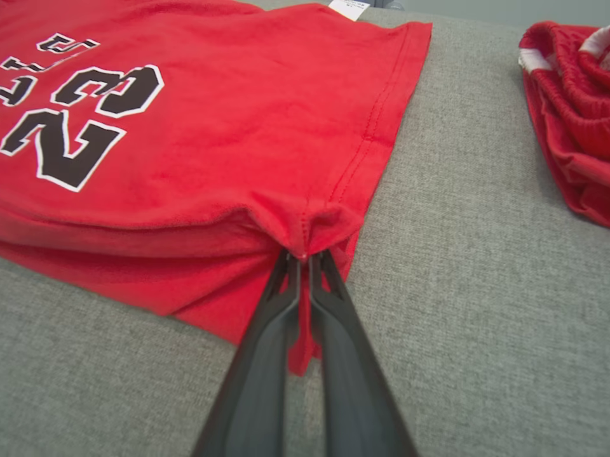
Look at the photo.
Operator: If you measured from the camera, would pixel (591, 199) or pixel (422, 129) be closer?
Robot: pixel (591, 199)
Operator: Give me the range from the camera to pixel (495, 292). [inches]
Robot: 4.8
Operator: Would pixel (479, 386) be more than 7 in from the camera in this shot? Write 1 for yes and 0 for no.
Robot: 0
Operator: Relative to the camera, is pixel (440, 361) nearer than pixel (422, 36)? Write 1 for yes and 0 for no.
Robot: 1
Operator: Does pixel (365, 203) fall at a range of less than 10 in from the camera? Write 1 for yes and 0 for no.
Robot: 1
